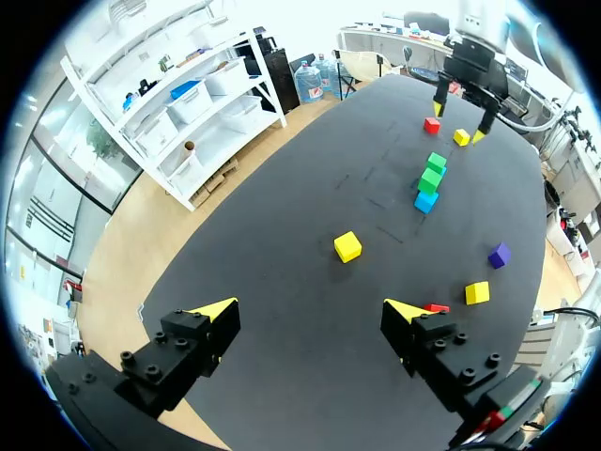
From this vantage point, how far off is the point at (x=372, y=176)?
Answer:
Estimated at 14.0 inches.
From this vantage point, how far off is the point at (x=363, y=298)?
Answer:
Estimated at 10.6 inches.
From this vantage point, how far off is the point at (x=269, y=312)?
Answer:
Estimated at 11.2 inches.
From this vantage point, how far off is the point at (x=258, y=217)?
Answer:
Estimated at 14.3 inches.
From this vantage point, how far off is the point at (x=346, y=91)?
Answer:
Estimated at 62.5 inches.
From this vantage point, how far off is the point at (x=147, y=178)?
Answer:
Estimated at 76.7 inches.
